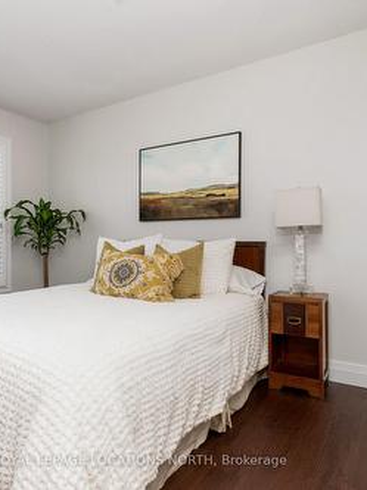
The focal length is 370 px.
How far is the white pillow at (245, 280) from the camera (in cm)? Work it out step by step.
Edges: (230, 278), (265, 284)
Physical size ≈ 27.5 cm
Size in the image = √((265 − 230)² + (284 − 278)²) = 36 px
Distance = focal length × physical size ÷ size in the image = 370 × 27.5 ÷ 36 = 282.6 cm
